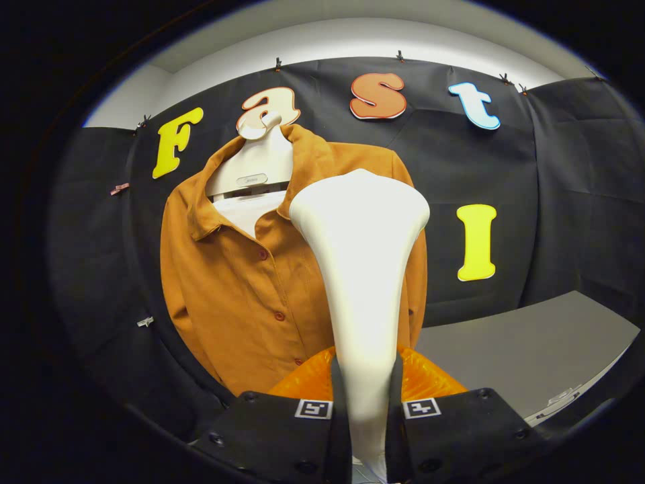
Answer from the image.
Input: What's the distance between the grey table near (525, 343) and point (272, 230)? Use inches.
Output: around 18.6 inches
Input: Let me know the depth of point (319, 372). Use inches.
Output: around 3.8 inches
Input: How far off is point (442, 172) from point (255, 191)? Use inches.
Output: around 22.8 inches
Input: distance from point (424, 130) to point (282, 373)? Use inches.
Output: around 32.3 inches
